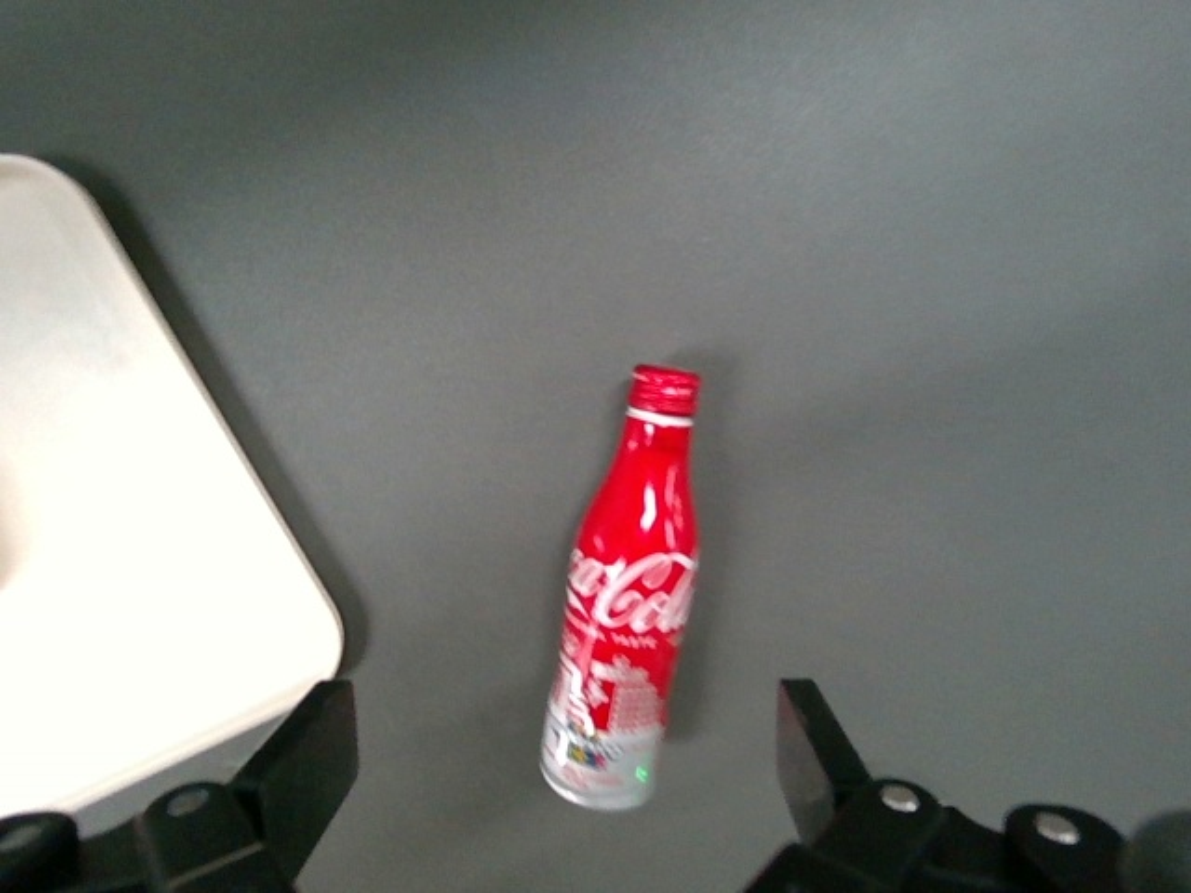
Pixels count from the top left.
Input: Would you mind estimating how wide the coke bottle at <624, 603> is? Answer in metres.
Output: 0.050 metres
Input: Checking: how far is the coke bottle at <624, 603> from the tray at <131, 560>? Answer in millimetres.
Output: 226 millimetres
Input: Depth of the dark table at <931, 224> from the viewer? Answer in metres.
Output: 0.301 metres
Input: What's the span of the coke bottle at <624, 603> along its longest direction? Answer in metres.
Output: 0.185 metres
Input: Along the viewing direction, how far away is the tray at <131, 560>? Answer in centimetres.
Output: 32.2 centimetres
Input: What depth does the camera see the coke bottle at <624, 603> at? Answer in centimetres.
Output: 27.8 centimetres
